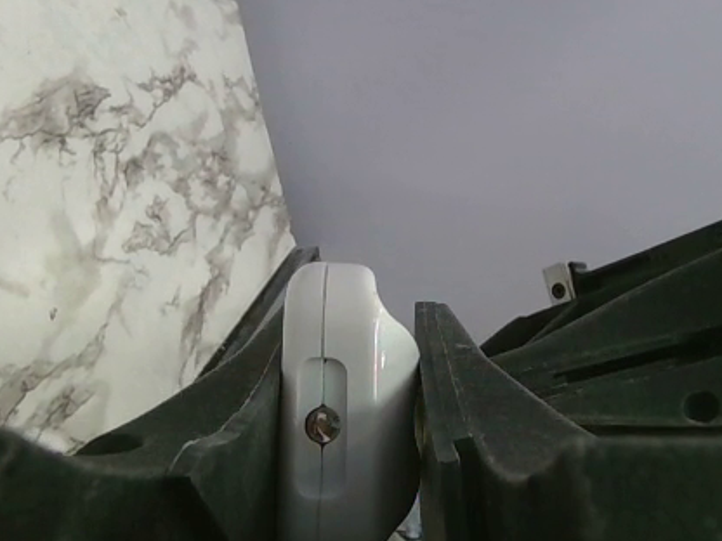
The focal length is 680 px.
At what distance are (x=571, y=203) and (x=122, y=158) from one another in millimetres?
486

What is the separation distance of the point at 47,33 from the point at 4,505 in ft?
1.310

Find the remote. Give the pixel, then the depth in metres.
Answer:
(344,417), 0.097 metres

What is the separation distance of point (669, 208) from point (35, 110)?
24.44 inches

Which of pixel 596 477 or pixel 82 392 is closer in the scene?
pixel 596 477

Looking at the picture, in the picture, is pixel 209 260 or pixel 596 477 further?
pixel 209 260

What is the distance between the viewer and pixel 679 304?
18.1cm

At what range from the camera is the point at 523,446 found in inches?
2.91

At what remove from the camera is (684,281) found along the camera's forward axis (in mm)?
182

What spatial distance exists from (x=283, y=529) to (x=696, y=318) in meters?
0.133

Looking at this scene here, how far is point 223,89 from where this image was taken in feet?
2.047

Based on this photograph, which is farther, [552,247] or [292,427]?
[552,247]

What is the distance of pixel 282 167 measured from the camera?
771mm

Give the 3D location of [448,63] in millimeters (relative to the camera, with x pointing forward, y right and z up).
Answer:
(699, 92, 218)

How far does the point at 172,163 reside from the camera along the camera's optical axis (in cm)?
50.9

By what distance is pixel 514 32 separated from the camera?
0.675 meters

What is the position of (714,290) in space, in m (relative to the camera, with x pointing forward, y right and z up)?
(0.179, 0.096, -0.005)

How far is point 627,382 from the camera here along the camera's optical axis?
0.179 m
